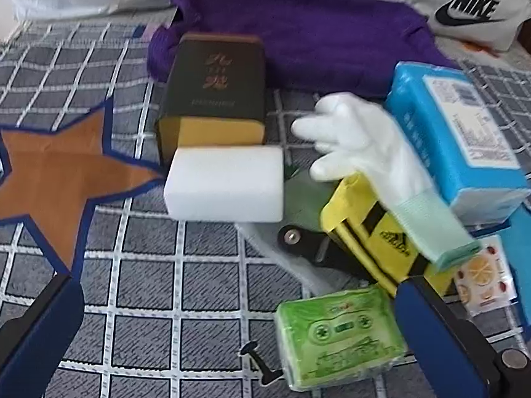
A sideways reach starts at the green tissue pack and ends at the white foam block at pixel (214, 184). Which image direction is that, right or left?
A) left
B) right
A
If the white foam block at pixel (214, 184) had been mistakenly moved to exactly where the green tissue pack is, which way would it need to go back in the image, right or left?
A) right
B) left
B
